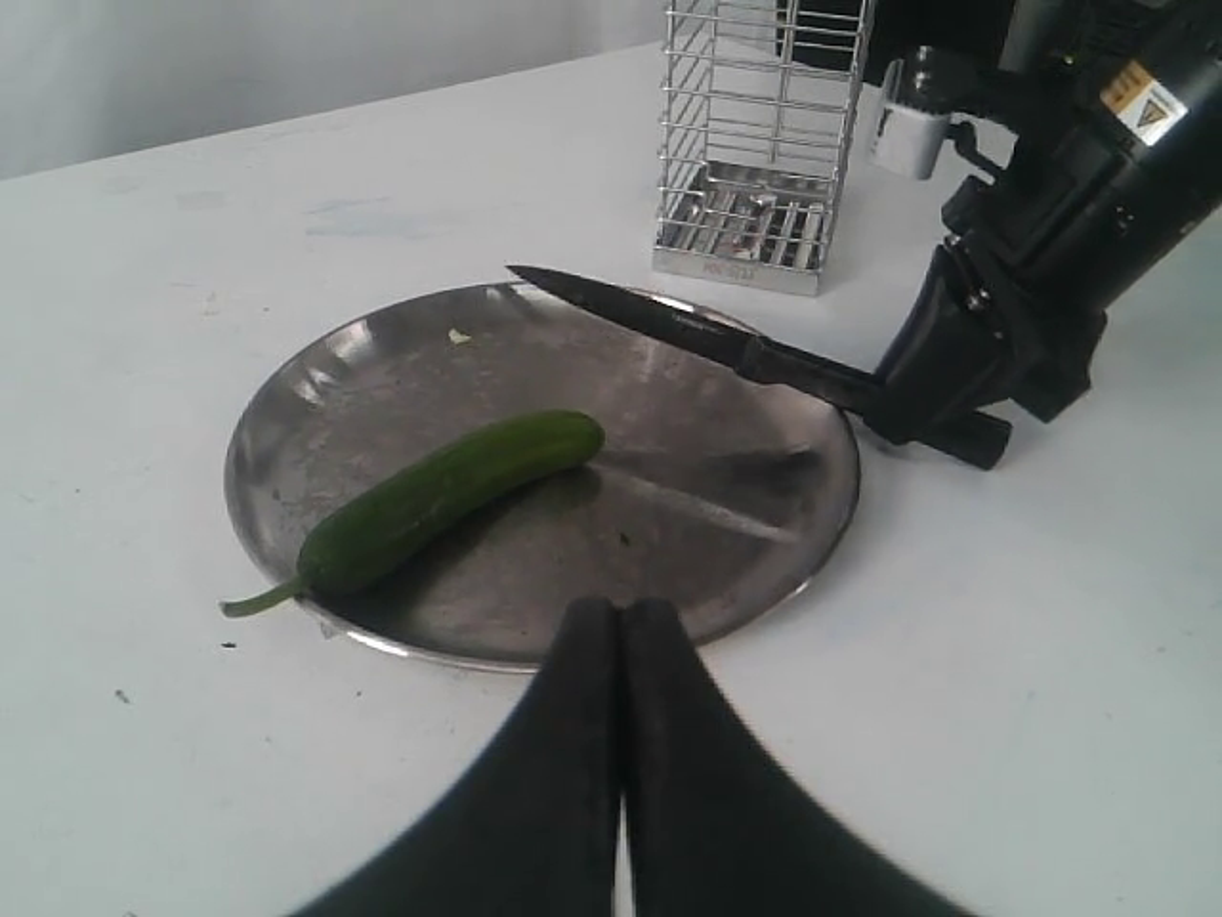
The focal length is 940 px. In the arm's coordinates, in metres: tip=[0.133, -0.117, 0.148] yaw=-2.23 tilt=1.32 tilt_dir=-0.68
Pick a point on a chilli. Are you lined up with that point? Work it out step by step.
Chilli: at (447, 495)
Where the gripper would land if lowered straight down: below the image
Error right in the image ≈ -0.054 m
Error up in the image ≈ 0.195 m
Image right, in the arm's axes = (cos(yaw), sin(yaw)) = (cos(-2.23), sin(-2.23)) = (-0.612, -0.790)
Image up, in the arm's axes = (-sin(yaw), cos(yaw)) = (0.790, -0.612)
Move = error right × image right + error up × image up = -0.054 × (-0.612, -0.790) + 0.195 × (0.790, -0.612) = (0.187, -0.077) m
New position = tip + move = (0.133, -0.117) + (0.187, -0.077) = (0.320, -0.194) m
Distance to move = √(0.187² + (-0.077)²) = 0.202 m
Lined up (within 0.02 m)? 0.202 ≥ 0.02, so no
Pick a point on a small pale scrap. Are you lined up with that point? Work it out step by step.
Small pale scrap: at (459, 337)
Where the gripper would land if lowered straight down: below the image
Error right in the image ≈ -0.065 m
Error up in the image ≈ 0.318 m
Image right, in the arm's axes = (cos(yaw), sin(yaw)) = (cos(-2.23), sin(-2.23)) = (-0.612, -0.790)
Image up, in the arm's axes = (-sin(yaw), cos(yaw)) = (0.790, -0.612)
Move = error right × image right + error up × image up = -0.065 × (-0.612, -0.790) + 0.318 × (0.790, -0.612) = (0.291, -0.143) m
New position = tip + move = (0.133, -0.117) + (0.291, -0.143) = (0.424, -0.260) m
Distance to move = √(0.291² + (-0.143)²) = 0.324 m
Lined up (within 0.02 m)? 0.324 ≥ 0.02, so no
